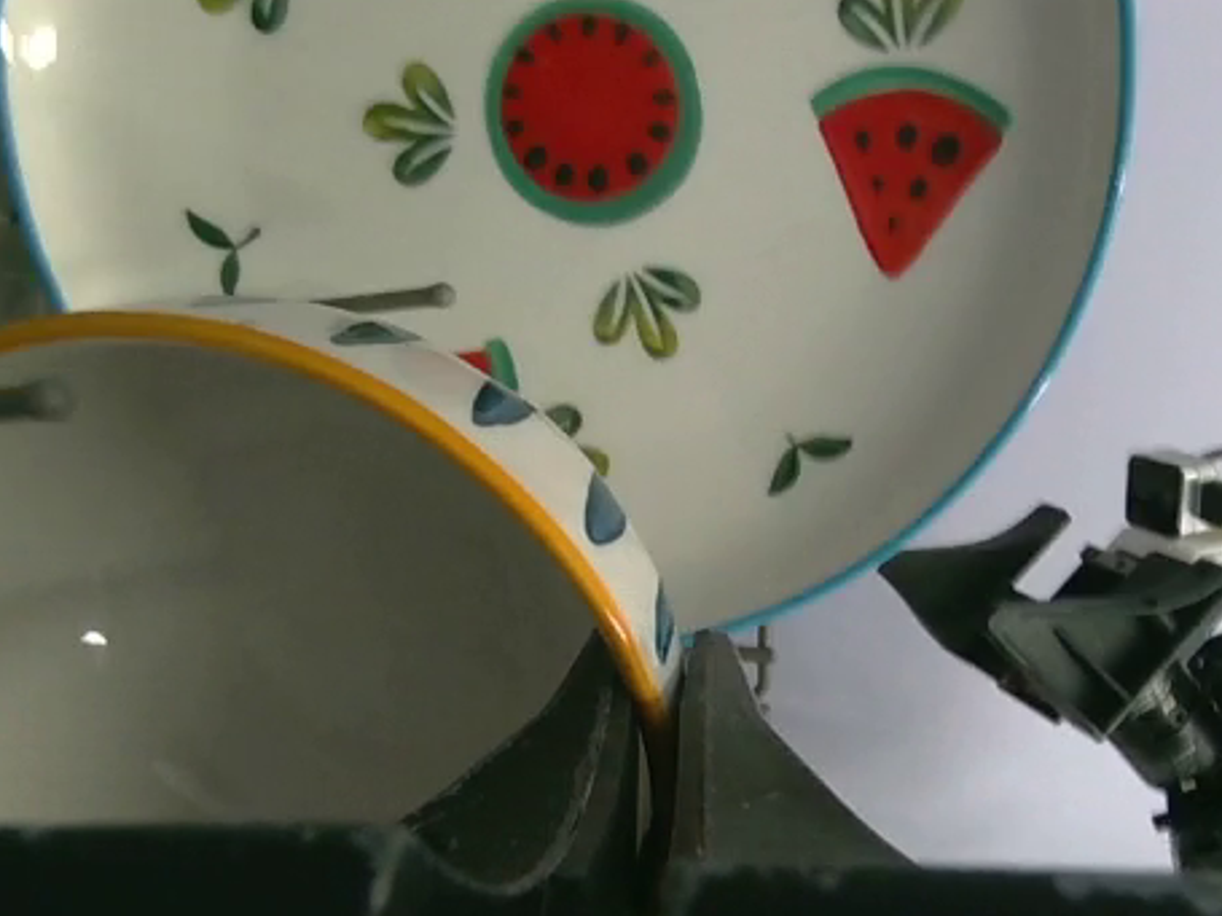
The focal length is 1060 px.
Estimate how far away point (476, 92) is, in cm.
20.1
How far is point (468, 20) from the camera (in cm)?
19.7
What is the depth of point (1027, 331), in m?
0.195
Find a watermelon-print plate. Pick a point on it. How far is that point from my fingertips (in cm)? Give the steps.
Where the fingertips would meet: at (671, 650), depth ≈ 14.9 cm
Watermelon-print plate: at (737, 162), depth ≈ 20.1 cm
Forward = object depth − fingertip depth = 20.1 − 14.9 = 5.2 cm
Right of the fingertips ≈ 1.0 cm
Down from the fingertips ≈ -8.7 cm
Straight-line distance = √(forward² + right² + down²) = √(5.2² + 1.0² + (-8.7)²) = 10.2 cm
